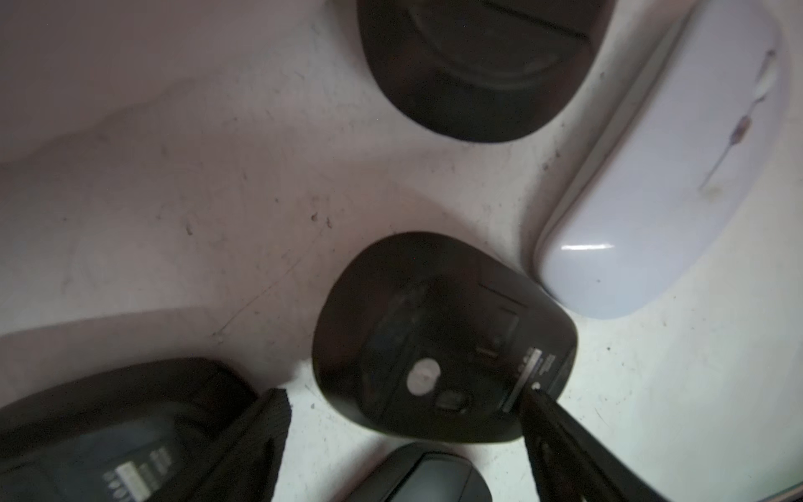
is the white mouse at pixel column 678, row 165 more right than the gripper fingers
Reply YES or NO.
YES
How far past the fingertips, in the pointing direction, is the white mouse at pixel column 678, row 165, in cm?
2.9 cm more.
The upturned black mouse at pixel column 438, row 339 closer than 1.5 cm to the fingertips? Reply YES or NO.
NO
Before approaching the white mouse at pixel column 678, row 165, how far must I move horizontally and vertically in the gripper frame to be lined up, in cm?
Shift 8.8 cm to the right and 6.9 cm up.
